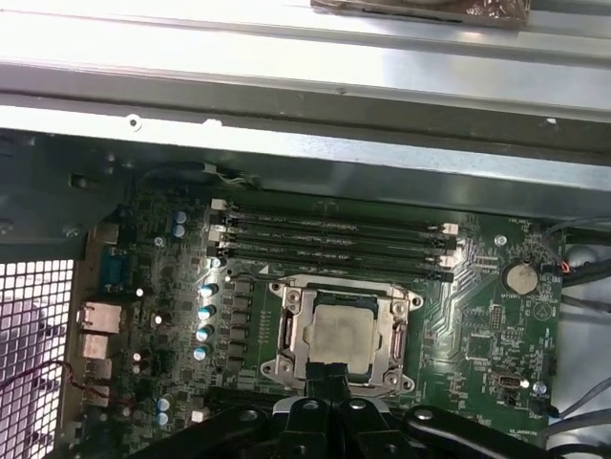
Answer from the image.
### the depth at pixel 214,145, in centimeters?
About 10.7 cm.

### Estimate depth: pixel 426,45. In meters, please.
Depth: 0.281 m.

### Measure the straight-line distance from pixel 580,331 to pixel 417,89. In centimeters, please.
Looks like 20.8 cm.

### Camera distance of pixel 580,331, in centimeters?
The depth is 26.3 cm.

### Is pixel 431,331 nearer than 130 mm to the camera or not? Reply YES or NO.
NO

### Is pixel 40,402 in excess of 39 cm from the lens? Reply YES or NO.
NO

